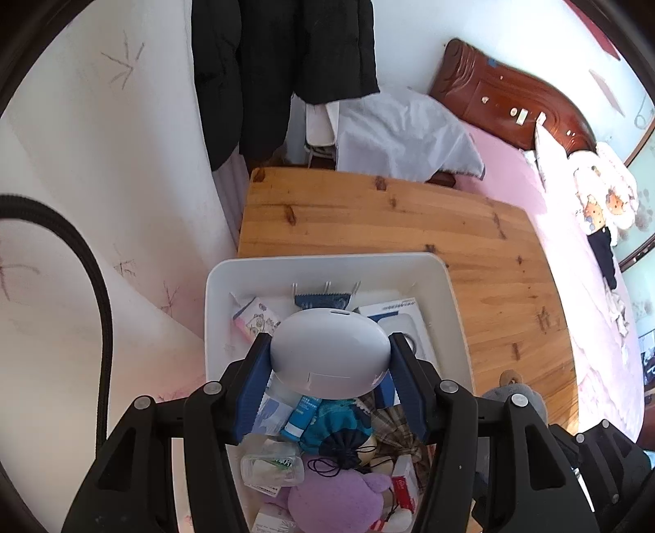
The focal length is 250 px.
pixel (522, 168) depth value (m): 0.827
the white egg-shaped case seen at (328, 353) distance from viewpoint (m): 0.100
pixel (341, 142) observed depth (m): 0.589
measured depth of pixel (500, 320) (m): 0.328
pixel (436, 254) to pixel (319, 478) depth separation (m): 0.191
